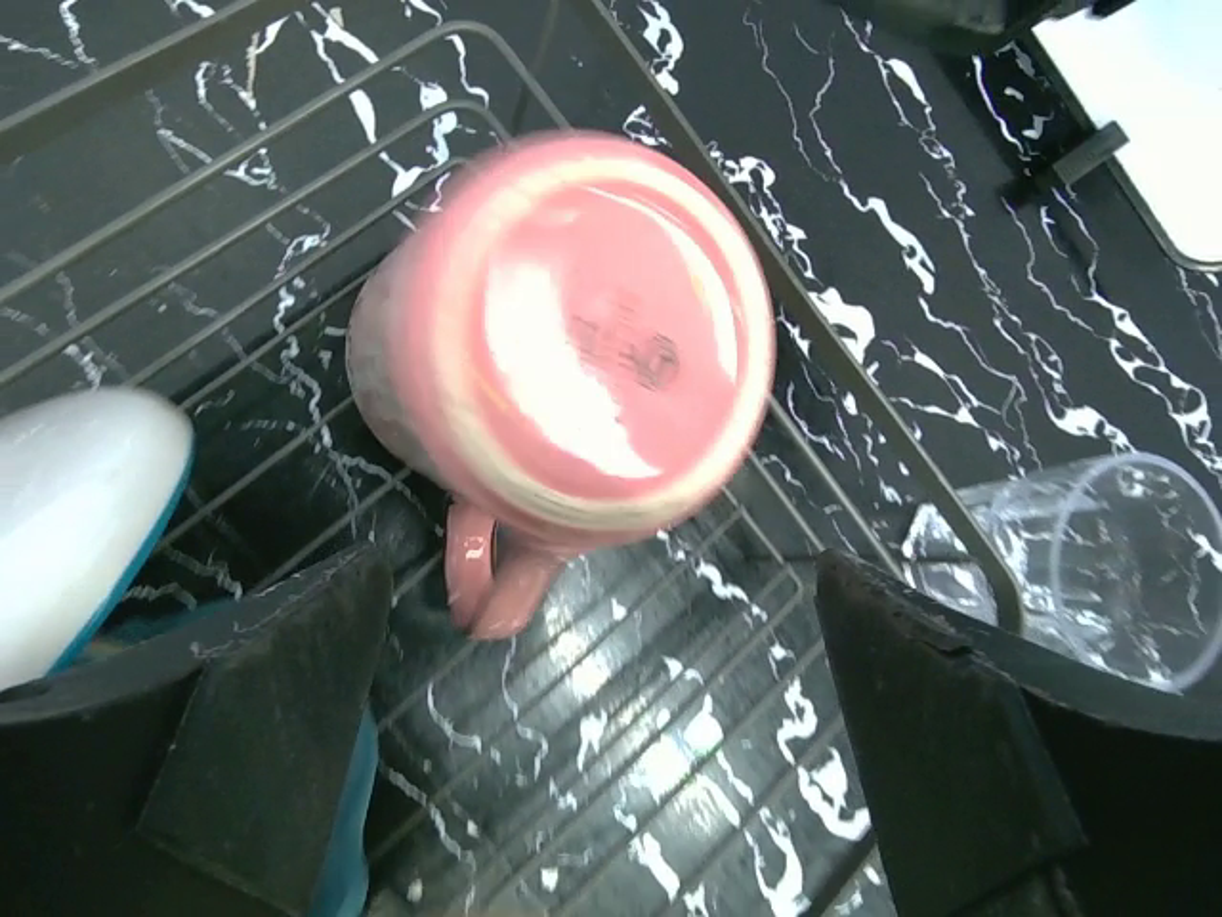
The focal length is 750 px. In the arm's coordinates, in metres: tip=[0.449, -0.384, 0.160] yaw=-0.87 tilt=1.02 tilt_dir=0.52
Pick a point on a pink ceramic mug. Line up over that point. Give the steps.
Pink ceramic mug: pixel (562, 348)
Where the gripper would land: (499, 560)
Offset right in the image ≈ -0.011 m (measured in the arm's xy plane; from this camera angle, the point appears right of the landing spot)
Offset up in the image ≈ 0.041 m
Image right, in the arm's axes = (cos(yaw), sin(yaw)) = (cos(-0.87), sin(-0.87)) = (0.645, -0.764)
Image up, in the arm's axes = (-sin(yaw), cos(yaw)) = (0.764, 0.645)
Move = offset right × image right + offset up × image up = -0.011 × (0.645, -0.764) + 0.041 × (0.764, 0.645) = (0.024, 0.035) m
New position = tip + move = (0.449, -0.384) + (0.024, 0.035) = (0.473, -0.349) m
Distance to move = √(0.024² + 0.035²) = 0.042 m
Lined up to begin with (within 0.02 m)? 0.042 ≥ 0.02, so no
